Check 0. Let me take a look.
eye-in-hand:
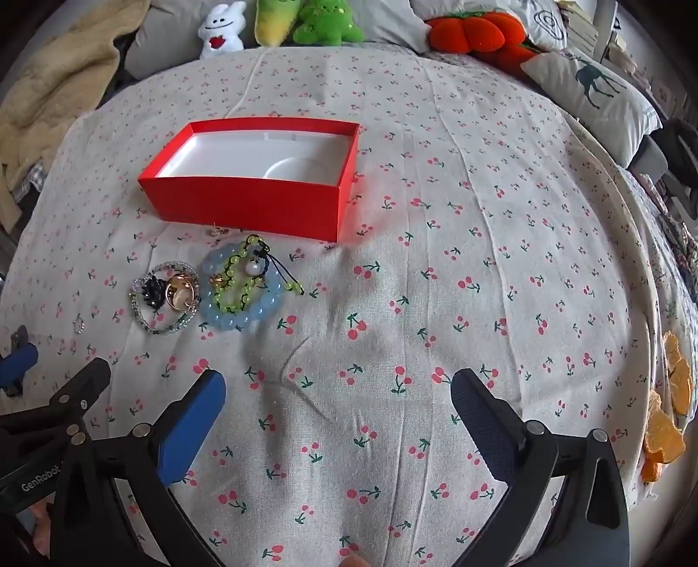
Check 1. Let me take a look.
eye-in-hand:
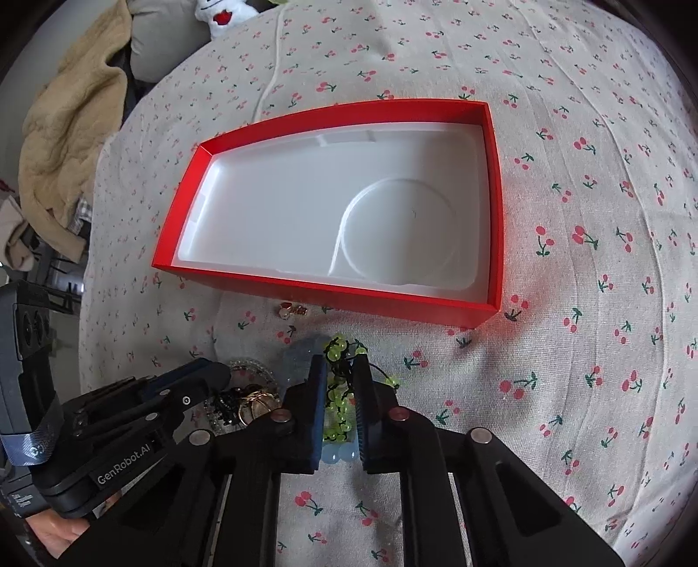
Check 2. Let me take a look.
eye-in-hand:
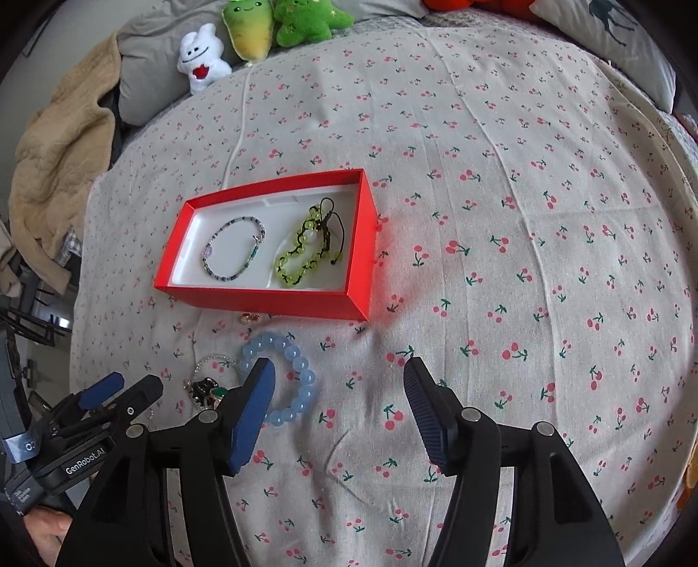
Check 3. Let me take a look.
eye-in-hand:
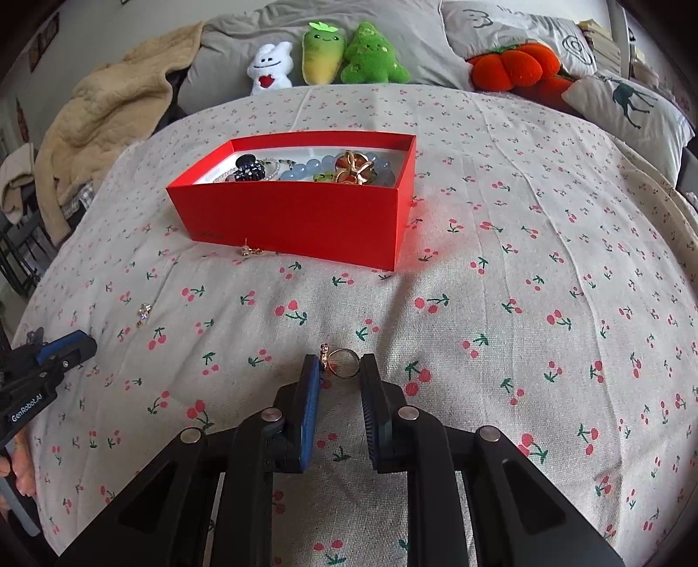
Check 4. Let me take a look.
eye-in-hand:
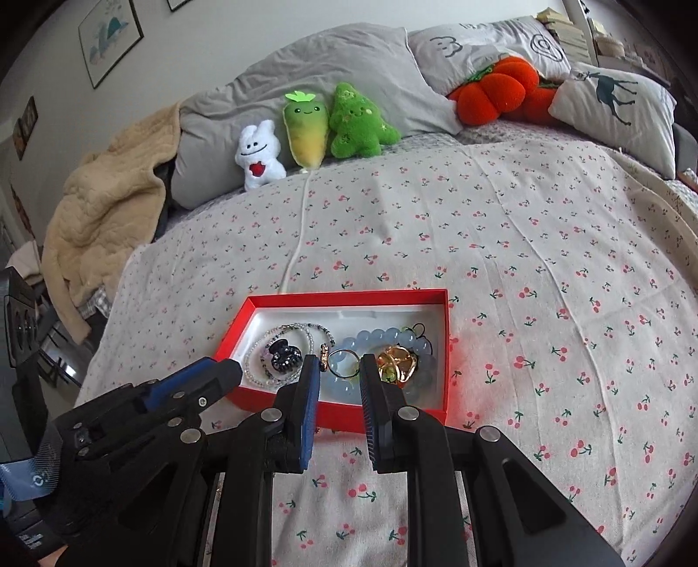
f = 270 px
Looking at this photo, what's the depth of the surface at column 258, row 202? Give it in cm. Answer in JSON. {"estimate_cm": 47.4}
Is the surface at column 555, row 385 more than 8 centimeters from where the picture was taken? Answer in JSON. {"estimate": true}
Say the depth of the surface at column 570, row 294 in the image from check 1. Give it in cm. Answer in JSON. {"estimate_cm": 9.9}
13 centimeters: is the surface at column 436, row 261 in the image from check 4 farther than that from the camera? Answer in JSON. {"estimate": true}
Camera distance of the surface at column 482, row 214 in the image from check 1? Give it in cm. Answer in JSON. {"estimate_cm": 9.1}
